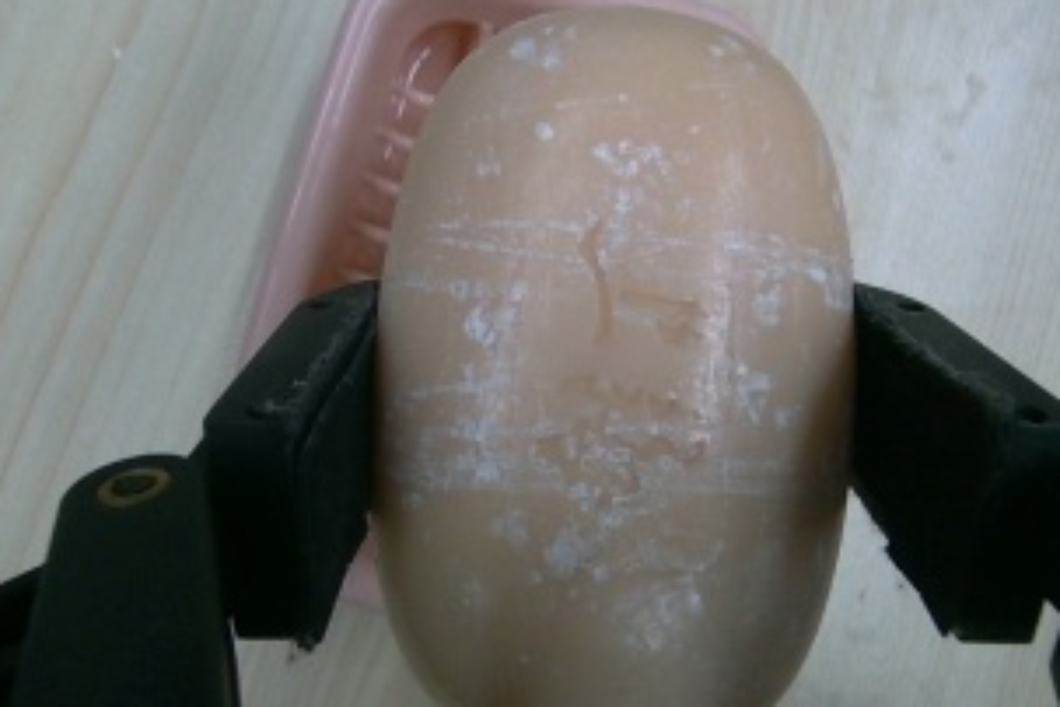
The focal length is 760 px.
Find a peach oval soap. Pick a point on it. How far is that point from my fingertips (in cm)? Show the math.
Where the fingertips would meet: at (603, 337), depth ≈ 11.4 cm
Peach oval soap: at (617, 292), depth ≈ 7.6 cm
Forward = object depth - fingertip depth = 7.6 - 11.4 = -3.8 cm
Right of the fingertips ≈ -0.2 cm
Down from the fingertips ≈ -0.7 cm
Total distance = √(forward² + right² + down²) = √((-3.8)² + (-0.2)² + (-0.7)²) = 3.9 cm
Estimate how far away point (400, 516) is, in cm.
8.1
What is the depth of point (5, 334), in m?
0.17
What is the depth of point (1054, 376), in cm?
16.7
